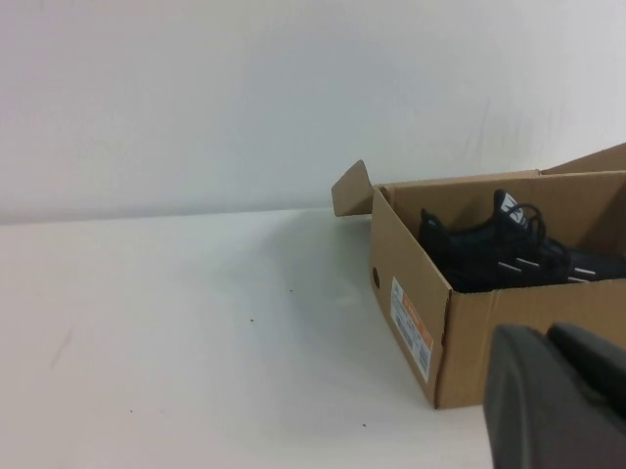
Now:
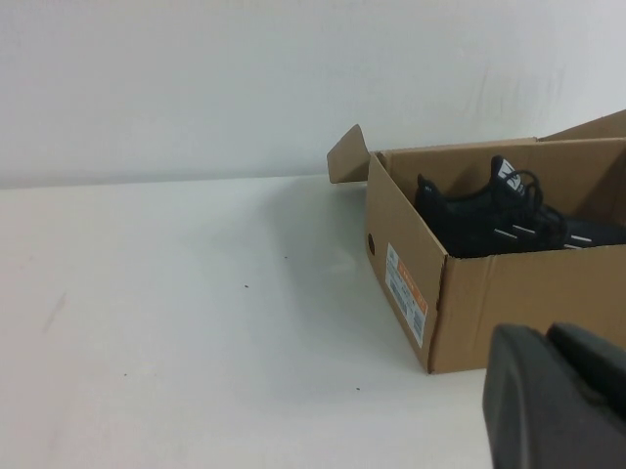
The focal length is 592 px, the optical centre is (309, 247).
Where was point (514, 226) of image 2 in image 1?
[517, 259]
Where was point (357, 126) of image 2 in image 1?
[361, 161]
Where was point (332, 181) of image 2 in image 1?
[336, 214]
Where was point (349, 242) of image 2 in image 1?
[354, 275]
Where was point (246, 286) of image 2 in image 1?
[252, 321]
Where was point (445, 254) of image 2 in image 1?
[449, 289]
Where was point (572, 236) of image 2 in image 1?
[576, 269]
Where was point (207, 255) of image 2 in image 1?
[213, 289]
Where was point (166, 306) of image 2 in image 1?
[172, 341]
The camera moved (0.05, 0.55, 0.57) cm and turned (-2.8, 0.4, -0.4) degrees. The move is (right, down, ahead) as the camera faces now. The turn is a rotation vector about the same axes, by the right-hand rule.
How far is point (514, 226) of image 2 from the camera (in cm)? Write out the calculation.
In image 1: (517, 259)
Lens distortion: small
With the camera's turn undone = (517, 259) rotated by (2.8, -0.4, 0.4) degrees = (512, 232)
Disparity in y = 232 - 226 = 6 px, too small to triangulate
Depth by eye ≈ 62.0 cm
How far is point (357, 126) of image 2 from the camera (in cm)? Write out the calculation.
In image 1: (361, 161)
Lens distortion: small
With the camera's turn undone = (361, 161) rotated by (2.8, -0.4, 0.4) degrees = (358, 132)
Disparity in y = 132 - 126 = 6 px, too small to triangulate
Depth by eye ≈ 66.3 cm
